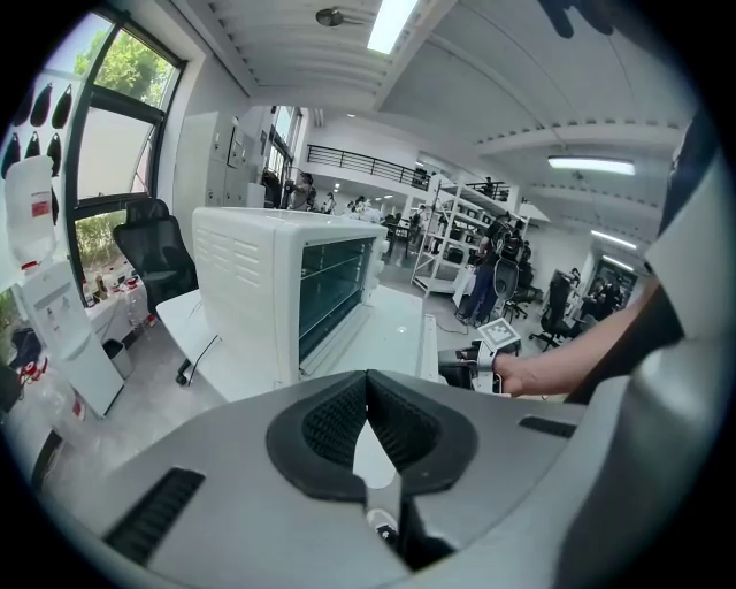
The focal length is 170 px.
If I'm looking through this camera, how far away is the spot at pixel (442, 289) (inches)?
about 116.3 in

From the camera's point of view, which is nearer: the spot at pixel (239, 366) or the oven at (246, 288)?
the oven at (246, 288)

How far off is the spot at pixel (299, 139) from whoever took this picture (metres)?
about 5.040 m

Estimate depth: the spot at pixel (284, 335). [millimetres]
about 208 mm

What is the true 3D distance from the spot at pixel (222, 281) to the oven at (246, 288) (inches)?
about 2.7 in

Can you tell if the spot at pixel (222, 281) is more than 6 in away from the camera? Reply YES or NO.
YES

